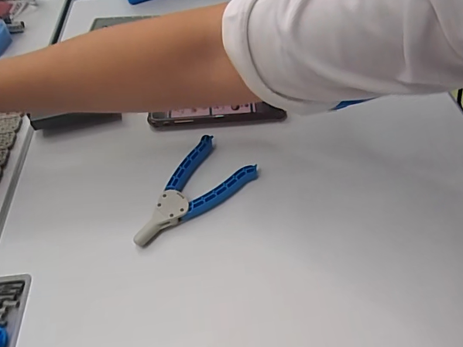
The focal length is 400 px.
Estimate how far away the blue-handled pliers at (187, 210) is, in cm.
38.8
